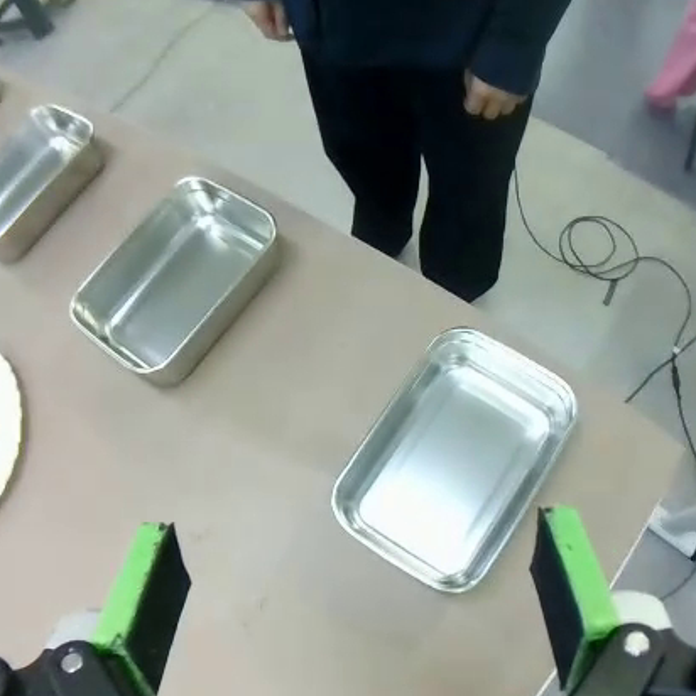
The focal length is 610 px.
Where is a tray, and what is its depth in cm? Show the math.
Position in the image: (157, 303)
Endpoints: (113, 355), (243, 200)
Span in the image = sqrt((243 - 113)**2 + (355 - 200)**2) = 202 px
True span ~ 18.8 cm
Distance from the camera = focal length * true span / span in the image = 610 * 18.8 / 202 = 56.8 cm
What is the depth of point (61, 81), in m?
2.035
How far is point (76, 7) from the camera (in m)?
2.221
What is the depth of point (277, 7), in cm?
76.6
